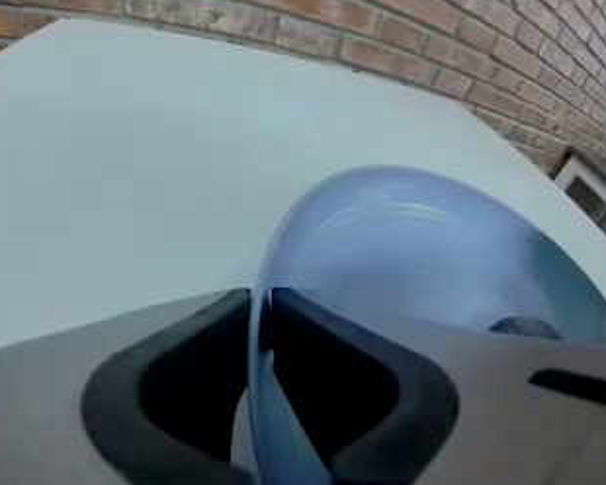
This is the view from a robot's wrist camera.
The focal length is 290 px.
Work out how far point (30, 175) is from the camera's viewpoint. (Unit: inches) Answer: 5.0 inches.
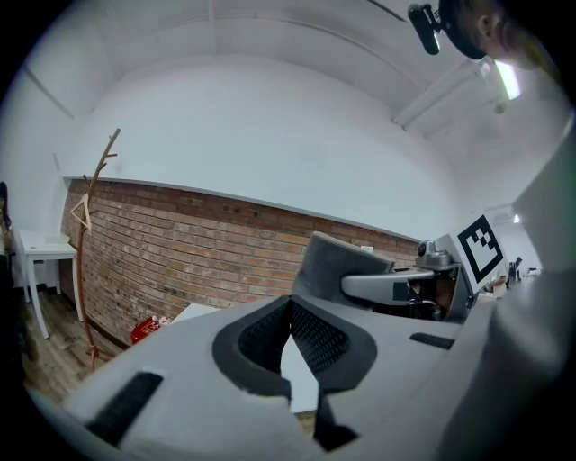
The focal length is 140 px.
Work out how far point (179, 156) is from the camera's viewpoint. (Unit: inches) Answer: 24.8 inches.
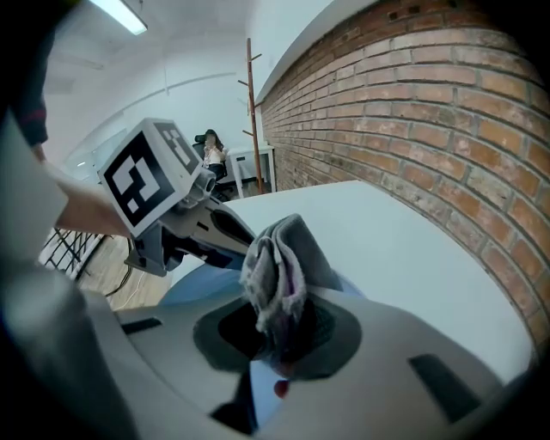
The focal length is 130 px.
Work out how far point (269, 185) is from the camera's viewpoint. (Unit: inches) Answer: 91.7 inches.
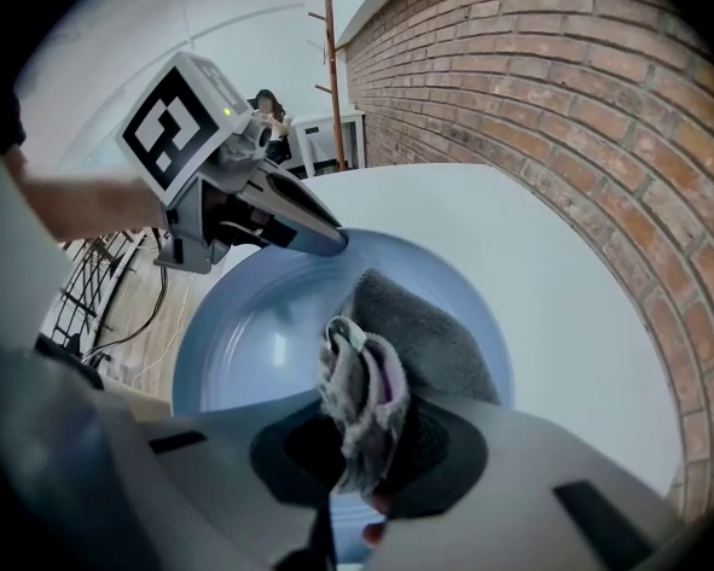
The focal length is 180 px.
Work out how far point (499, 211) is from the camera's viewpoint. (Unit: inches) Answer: 9.8 inches.
